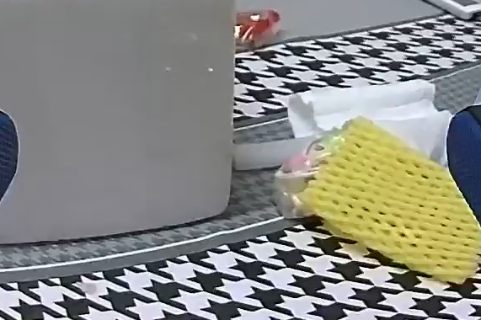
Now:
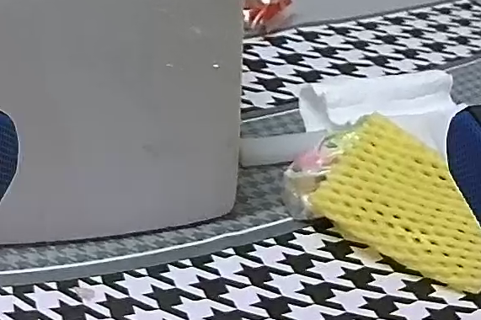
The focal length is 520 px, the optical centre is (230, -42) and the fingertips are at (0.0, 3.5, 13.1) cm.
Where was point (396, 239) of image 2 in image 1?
[383, 233]
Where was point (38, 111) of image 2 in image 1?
[37, 114]
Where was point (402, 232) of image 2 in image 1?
[388, 228]
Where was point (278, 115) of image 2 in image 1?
[268, 124]
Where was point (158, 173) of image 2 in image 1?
[152, 174]
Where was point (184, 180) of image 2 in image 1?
[178, 183]
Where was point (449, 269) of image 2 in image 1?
[433, 261]
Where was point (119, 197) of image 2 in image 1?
[114, 197]
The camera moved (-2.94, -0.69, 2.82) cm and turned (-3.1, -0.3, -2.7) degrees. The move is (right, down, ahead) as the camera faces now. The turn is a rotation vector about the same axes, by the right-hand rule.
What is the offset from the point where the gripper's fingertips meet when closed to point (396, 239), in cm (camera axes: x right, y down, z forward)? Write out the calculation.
Same point in image 1: (383, 233)
Lens distortion: too large to triangulate
Depth by eye: about 23.1 cm
Right of the camera: about 8.6 cm
Down from the camera: about 14.6 cm
Offset = (right, down, depth) - fingertips = (8.6, 14.6, 23.1) - (0.0, 3.5, 13.1) = (8.6, 11.1, 10.0) cm
Between the fingers? no
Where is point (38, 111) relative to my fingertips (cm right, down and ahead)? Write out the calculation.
Same point in image 1: (37, 114)
Lens distortion: too large to triangulate
Depth by eye: about 21.8 cm
Right of the camera: about -8.8 cm
Down from the camera: about 7.0 cm
Offset = (right, down, depth) - fingertips = (-8.8, 7.0, 21.8) - (0.0, 3.5, 13.1) = (-8.8, 3.5, 8.7) cm
Between the fingers? no
